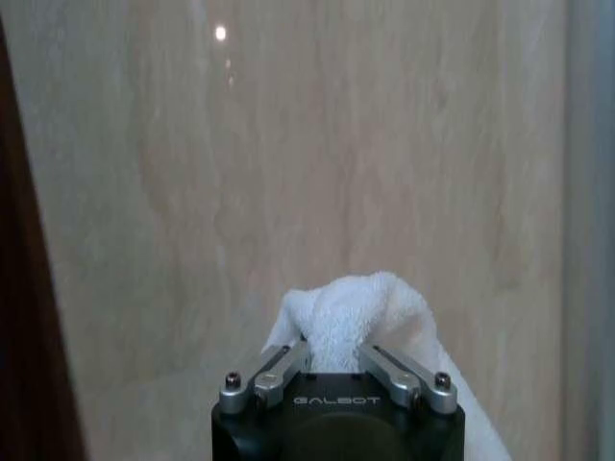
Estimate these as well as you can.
The estimated depth of the spot at [476, 382] from the camera is 329 millimeters.
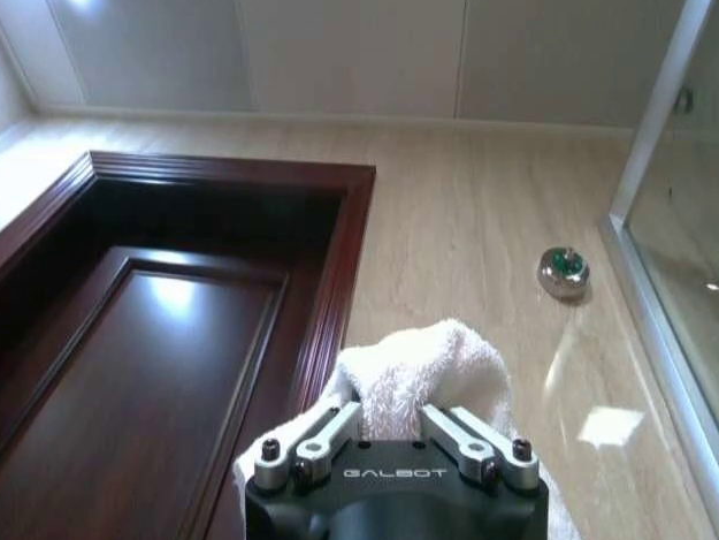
The estimated depth of the spot at [303, 219] from the camera is 969 millimeters.
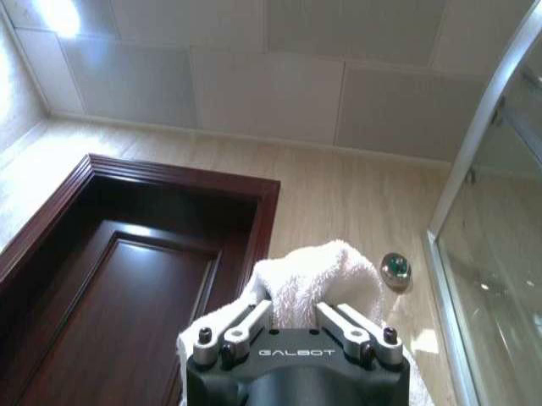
The estimated depth of the spot at [312, 101] from the camera is 1148 millimeters.
